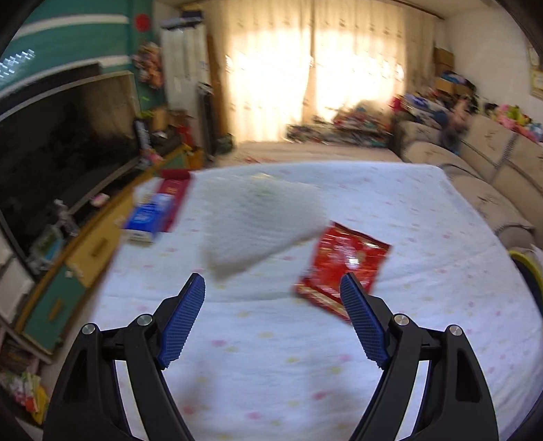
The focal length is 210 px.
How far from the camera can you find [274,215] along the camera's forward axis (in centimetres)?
23.4

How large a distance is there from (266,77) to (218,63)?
2.108 feet

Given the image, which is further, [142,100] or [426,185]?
[142,100]

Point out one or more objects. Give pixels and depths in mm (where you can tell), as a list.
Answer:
- white foam net [258, 224]
- TV [58, 148]
- red snack wrapper [341, 265]: 201 mm
- dotted white tablecloth [272, 358]: 139 mm
- blue tissue box [149, 217]: 248 mm
- red booklet [174, 189]

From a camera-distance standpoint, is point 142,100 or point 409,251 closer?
point 409,251

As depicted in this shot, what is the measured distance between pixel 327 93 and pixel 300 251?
2623 mm

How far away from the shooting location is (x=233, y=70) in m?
2.13

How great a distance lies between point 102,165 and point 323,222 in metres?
1.69

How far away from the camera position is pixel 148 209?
258 mm

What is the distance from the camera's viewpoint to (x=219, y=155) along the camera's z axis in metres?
2.31

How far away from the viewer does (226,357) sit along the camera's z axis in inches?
5.49

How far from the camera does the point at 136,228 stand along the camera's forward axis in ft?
0.78

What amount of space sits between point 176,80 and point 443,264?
255.7 cm

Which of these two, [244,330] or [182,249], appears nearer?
[244,330]

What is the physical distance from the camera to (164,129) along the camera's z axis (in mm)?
1657

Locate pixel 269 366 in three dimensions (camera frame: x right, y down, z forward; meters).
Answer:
(-0.001, 0.111, 0.134)

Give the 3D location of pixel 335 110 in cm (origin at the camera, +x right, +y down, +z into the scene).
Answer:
(80.2, -138.4, 232.3)

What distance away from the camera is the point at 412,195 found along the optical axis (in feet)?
1.01
